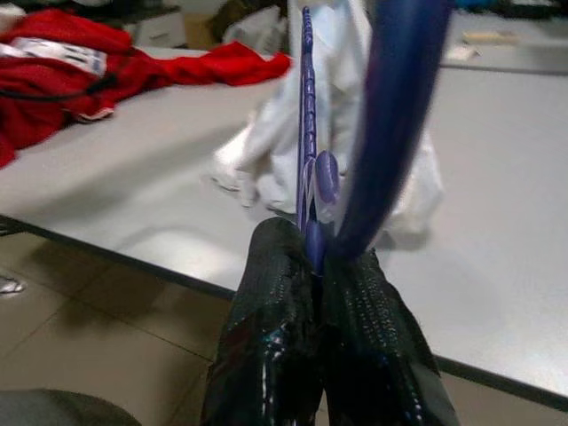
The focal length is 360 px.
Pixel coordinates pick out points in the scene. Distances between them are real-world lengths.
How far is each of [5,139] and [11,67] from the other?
109 millimetres

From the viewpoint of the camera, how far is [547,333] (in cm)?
24.7

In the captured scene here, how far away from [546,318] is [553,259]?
0.234 ft

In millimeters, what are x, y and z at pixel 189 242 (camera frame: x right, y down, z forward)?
(-92, 32, 347)

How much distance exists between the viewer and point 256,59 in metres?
0.799

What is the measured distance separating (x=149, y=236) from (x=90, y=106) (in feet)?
1.249

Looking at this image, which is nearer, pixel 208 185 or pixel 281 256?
pixel 281 256

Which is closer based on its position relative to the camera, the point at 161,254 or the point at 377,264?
the point at 377,264

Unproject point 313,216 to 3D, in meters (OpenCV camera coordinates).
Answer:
(0.007, 0.002, 0.085)

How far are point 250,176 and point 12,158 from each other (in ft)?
1.287

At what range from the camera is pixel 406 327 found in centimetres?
6.1

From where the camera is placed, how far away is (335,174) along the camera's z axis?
8.5cm

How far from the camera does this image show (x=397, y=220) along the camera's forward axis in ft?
0.936

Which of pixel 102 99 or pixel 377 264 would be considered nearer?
pixel 377 264

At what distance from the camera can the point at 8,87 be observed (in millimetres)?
515

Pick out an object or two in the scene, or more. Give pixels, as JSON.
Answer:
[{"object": "hanger", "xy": [307, 133]}]

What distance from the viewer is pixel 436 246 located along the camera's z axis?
32.1 cm

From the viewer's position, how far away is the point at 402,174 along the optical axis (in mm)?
60
